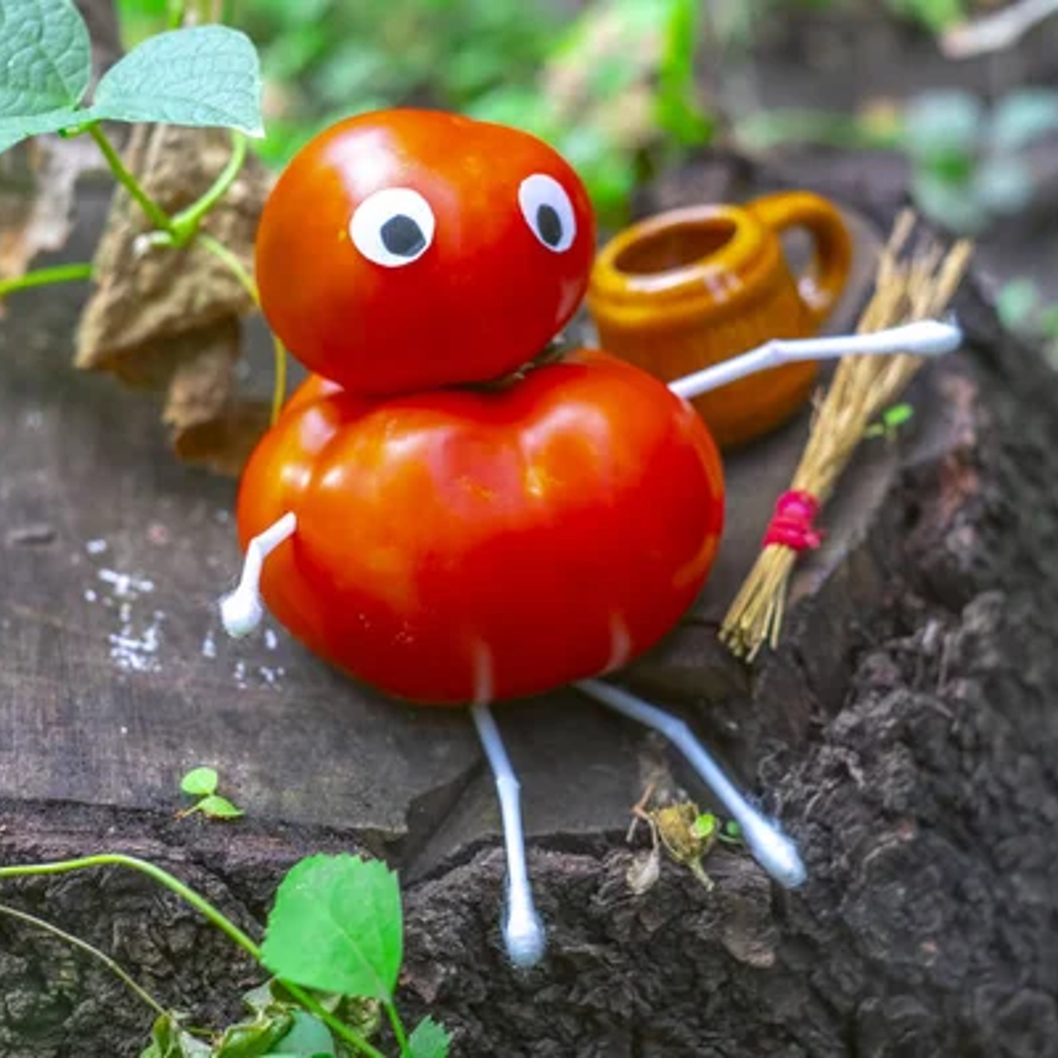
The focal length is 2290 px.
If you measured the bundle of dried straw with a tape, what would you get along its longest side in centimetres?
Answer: 8.7 cm
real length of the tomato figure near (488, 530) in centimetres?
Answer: 8.1 cm
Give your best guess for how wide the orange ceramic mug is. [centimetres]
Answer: 5.0 cm
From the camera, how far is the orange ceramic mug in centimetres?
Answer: 43.5 cm
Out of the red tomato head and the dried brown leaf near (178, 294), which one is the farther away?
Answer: the dried brown leaf
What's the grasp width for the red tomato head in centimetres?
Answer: 5.7 cm
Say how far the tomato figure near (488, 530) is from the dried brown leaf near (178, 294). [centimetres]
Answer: 10.0 cm
